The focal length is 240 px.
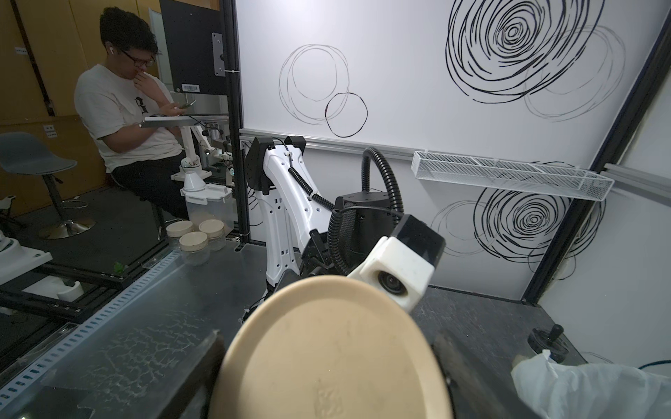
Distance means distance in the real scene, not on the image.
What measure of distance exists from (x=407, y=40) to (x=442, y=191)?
0.40 m

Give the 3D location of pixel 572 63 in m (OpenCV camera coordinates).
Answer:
(0.579, -0.322, 0.556)

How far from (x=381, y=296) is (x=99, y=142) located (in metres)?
1.89

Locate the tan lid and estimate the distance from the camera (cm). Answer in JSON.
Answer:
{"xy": [326, 355], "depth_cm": 8.7}

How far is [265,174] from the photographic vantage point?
0.43 metres

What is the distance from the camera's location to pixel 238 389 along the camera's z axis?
83mm

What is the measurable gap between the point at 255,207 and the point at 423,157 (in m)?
0.58

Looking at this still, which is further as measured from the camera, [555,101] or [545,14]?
[555,101]

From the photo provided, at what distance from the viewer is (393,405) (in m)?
0.08

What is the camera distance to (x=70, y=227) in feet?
7.06

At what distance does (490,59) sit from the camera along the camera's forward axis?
0.58 metres

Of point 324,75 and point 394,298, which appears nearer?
point 394,298

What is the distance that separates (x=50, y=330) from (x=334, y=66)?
2.976ft

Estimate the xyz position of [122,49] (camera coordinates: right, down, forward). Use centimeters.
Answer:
(-112.2, -81.2, 127.5)

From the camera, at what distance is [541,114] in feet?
1.98

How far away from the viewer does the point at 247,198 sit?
2.760 ft

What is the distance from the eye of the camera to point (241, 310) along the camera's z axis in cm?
62.5

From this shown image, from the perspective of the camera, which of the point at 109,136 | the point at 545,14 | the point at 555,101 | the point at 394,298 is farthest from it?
the point at 109,136
